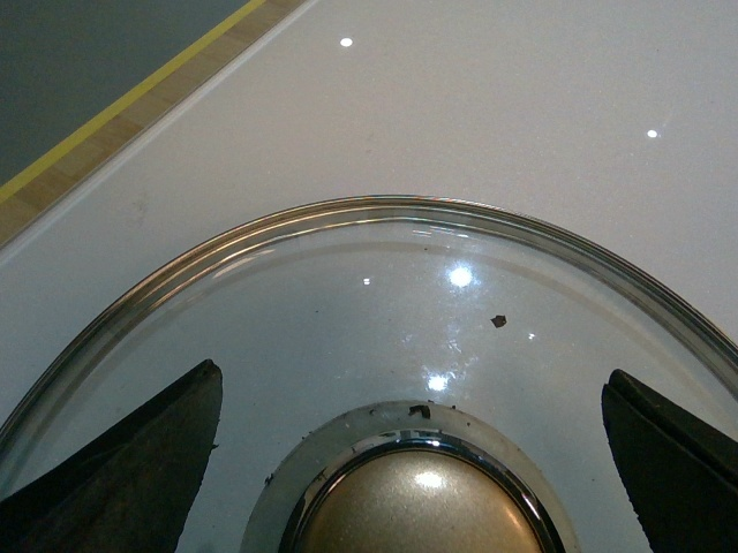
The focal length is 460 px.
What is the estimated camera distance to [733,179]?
24.3 centimetres

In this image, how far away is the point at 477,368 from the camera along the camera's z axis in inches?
6.90

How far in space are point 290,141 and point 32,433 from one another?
0.570ft

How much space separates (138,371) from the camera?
0.171 meters

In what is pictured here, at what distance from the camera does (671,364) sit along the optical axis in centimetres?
17.1

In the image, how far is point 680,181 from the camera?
0.789 ft

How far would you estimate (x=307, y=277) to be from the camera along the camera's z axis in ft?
0.635

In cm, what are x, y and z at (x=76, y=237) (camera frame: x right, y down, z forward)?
(-13.4, -2.1, 21.0)

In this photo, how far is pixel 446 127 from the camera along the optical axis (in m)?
0.256

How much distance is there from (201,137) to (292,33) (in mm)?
111

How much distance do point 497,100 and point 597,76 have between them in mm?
75

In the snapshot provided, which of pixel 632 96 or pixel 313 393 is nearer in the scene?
pixel 313 393

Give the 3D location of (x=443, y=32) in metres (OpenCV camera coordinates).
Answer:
(0.051, -0.171, 0.311)

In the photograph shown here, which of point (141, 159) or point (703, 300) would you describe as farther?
point (141, 159)

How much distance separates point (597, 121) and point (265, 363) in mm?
231

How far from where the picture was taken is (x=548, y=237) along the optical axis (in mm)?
202

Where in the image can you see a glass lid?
(369, 300)

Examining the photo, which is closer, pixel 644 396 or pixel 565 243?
pixel 644 396
